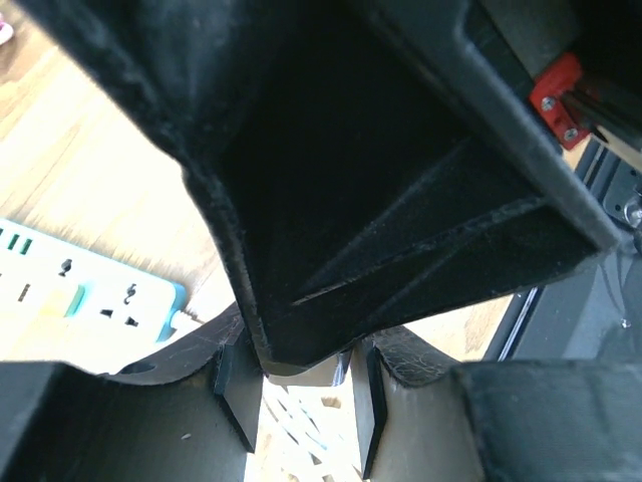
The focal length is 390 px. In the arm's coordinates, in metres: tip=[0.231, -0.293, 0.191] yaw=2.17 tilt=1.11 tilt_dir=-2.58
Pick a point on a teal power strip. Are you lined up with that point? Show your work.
Teal power strip: at (134, 301)
Going straight down, the gripper lands at: (308, 289)
Offset right in the picture ~ -0.120 m
Offset up in the picture ~ 0.007 m, after correcting for the viewing angle (in raw pixels, the point is below the landing spot)
Picture right, in the arm's axes = (cos(yaw), sin(yaw)) = (cos(2.17), sin(2.17)) = (-0.564, 0.826)
Picture up, in the arm's axes = (-sin(yaw), cos(yaw)) = (-0.826, -0.564)
Move = offset right * picture right + offset up * picture up = -0.120 * (-0.564, 0.826) + 0.007 * (-0.826, -0.564) = (0.062, -0.103) m
Target = tip + move = (0.231, -0.293) + (0.062, -0.103) = (0.293, -0.396) m
Length of the move = sqrt(0.062**2 + (-0.103)**2) = 0.120 m
Lined up (within 0.02 m)? 0.120 >= 0.02, so no
